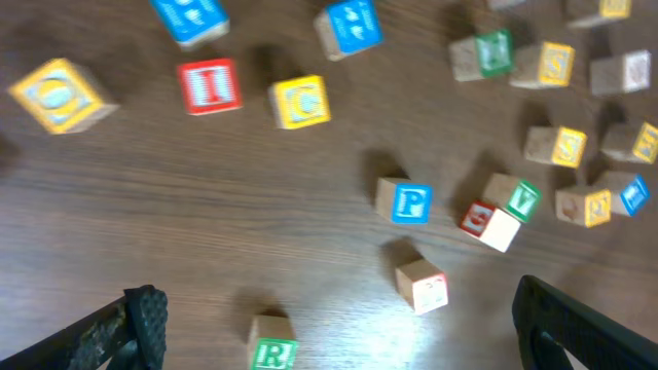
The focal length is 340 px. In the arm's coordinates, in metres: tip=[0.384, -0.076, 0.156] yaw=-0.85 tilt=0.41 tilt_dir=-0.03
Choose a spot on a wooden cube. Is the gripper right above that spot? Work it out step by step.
Wooden cube: at (418, 276)
Spot straight below the gripper: (265, 195)
Error right in the image ~ 0.124 m
Error up in the image ~ -0.071 m
Image right, in the arm's axes = (cos(yaw), sin(yaw)) = (cos(-0.85), sin(-0.85)) = (0.660, -0.751)
Image up, in the arm's axes = (-sin(yaw), cos(yaw)) = (0.751, 0.660)
Move = error right * image right + error up * image up = 0.124 * (0.660, -0.751) + (-0.071) * (0.751, 0.660) = (0.029, -0.140) m
Target = tip + move = (0.384, -0.076) + (0.029, -0.140) = (0.413, -0.216) m
Distance to move = sqrt(0.029**2 + (-0.140)**2) = 0.143 m
Lined up (within 0.02 m)? 0.143 >= 0.02, so no
